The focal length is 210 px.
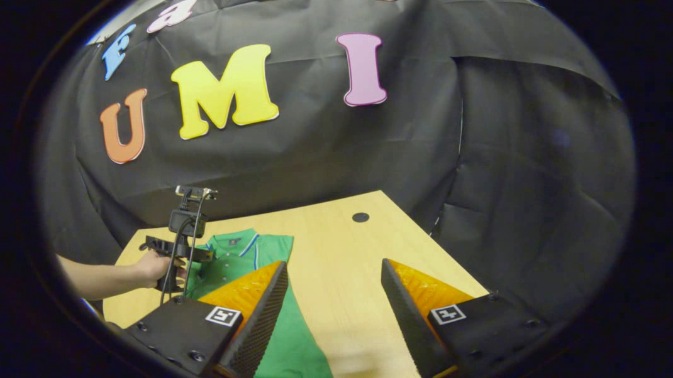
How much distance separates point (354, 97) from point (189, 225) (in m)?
0.62

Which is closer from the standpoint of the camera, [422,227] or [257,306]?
[257,306]

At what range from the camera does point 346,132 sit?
65.8cm

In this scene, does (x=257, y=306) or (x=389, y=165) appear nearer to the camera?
(x=257, y=306)

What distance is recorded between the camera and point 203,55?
0.42m

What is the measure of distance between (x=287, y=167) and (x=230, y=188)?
0.22 metres

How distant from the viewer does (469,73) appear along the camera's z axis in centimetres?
54.3

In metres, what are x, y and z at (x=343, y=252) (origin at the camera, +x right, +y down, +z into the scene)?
(0.018, 0.180, 0.480)

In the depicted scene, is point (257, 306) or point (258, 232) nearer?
point (257, 306)

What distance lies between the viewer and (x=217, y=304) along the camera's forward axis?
7.6 centimetres

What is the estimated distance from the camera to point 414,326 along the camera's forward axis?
0.07 metres

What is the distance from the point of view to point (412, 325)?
2.83 inches

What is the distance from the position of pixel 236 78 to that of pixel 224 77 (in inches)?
1.72

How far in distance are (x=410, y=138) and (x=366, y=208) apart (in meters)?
0.35

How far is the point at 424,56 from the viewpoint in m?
0.57

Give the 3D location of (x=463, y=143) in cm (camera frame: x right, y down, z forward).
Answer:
(54.0, -21.5, 71.8)

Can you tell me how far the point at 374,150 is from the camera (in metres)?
0.71
